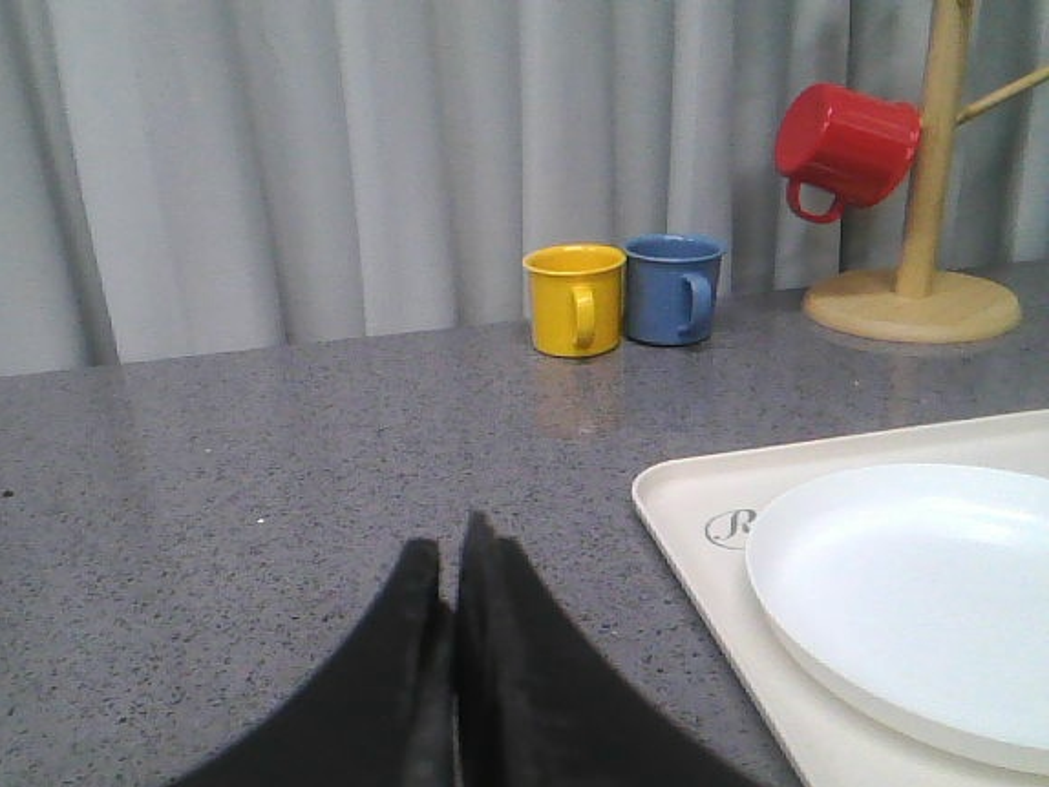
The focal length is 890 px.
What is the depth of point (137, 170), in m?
0.67
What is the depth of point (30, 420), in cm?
63.1
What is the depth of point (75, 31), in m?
0.63
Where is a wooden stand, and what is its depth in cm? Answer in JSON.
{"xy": [916, 302], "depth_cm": 69.3}
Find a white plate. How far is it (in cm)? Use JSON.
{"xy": [900, 576], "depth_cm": 39.5}
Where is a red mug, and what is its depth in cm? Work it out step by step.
Location: (848, 145)
Endpoints: (778, 140), (905, 174)
Span in pixels = √((905 - 778)² + (174 - 140)²) = 131 px
Real span ≈ 9.1 cm
Depth = focal length · real span / span in pixels = 890 · 9.1 / 131 = 61.8 cm
